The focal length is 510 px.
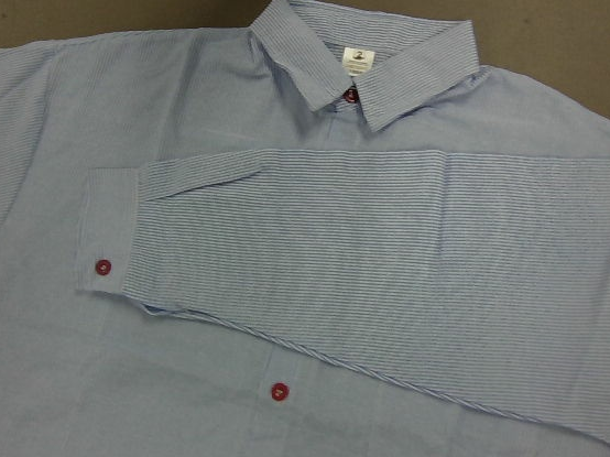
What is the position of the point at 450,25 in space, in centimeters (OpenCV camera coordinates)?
(12.2, -16.9, 42.1)

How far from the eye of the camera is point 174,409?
38.4 cm

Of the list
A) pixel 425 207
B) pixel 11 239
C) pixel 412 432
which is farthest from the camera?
pixel 11 239

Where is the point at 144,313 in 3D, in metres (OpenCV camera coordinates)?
(-0.123, 0.065, 0.395)

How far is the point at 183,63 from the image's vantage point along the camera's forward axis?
0.43 metres

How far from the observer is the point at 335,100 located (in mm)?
415

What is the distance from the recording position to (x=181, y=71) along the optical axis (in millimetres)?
434

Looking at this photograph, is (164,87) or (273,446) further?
(164,87)

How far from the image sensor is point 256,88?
1.397 feet

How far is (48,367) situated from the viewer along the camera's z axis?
1.306ft

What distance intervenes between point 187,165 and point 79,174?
9.2 centimetres

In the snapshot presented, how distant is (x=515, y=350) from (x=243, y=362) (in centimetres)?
19.9

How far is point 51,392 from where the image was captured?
39.4 cm

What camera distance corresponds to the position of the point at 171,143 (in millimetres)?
424

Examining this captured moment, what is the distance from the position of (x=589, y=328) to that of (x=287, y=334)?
0.712 ft

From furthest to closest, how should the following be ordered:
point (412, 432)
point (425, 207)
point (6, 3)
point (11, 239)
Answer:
1. point (6, 3)
2. point (11, 239)
3. point (425, 207)
4. point (412, 432)

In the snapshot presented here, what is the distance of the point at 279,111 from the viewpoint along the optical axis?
421 millimetres

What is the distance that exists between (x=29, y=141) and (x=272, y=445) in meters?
0.32

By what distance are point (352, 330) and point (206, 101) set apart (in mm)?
224

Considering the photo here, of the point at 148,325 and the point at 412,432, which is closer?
the point at 412,432

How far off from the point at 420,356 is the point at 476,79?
0.22m

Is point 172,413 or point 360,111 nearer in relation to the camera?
point 172,413

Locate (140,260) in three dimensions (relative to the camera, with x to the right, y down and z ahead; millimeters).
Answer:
(-129, 25, 401)
